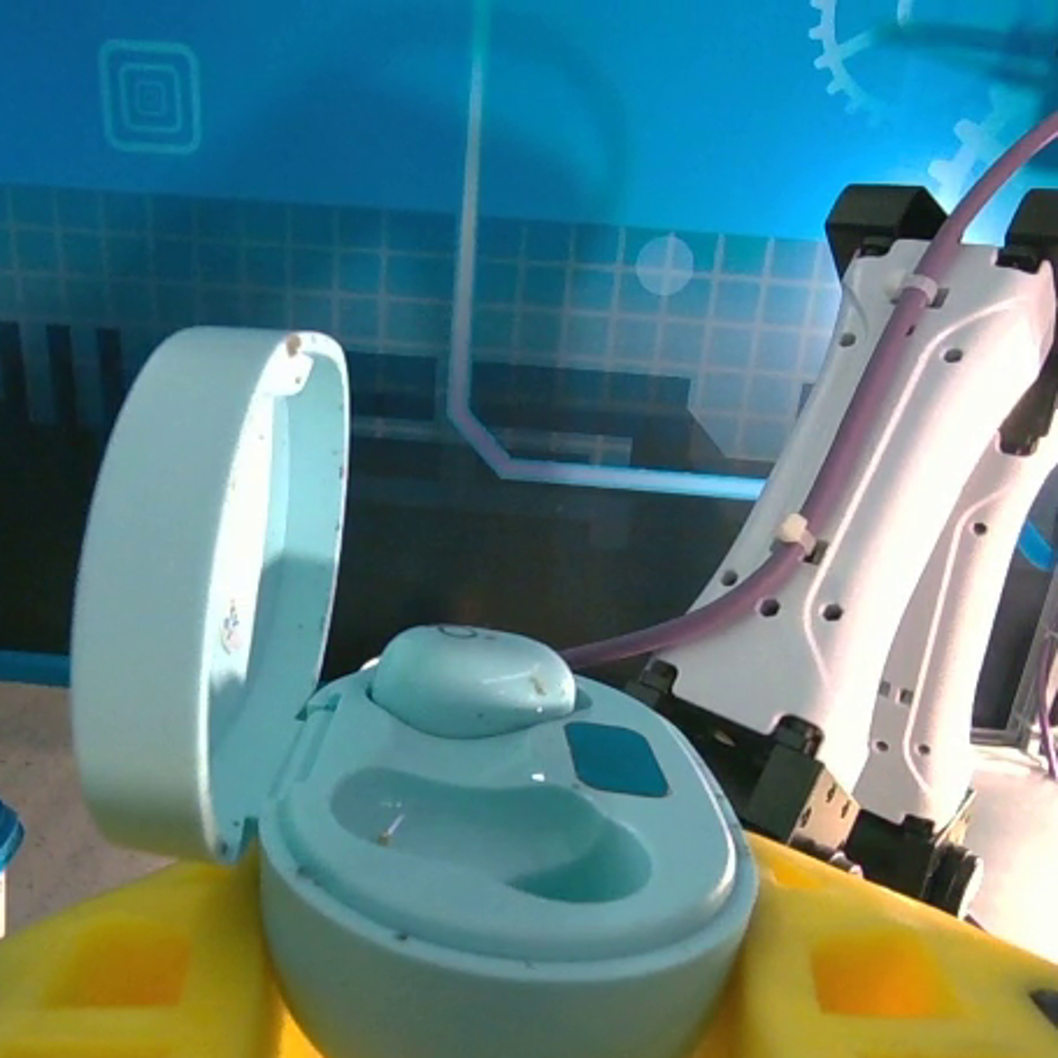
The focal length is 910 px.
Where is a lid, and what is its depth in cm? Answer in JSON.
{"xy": [219, 501], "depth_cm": 6.1}
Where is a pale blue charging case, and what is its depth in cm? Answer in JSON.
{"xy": [529, 970], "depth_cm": 5.5}
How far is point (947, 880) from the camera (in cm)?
44.1
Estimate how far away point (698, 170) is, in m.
0.666
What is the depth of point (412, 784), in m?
0.075
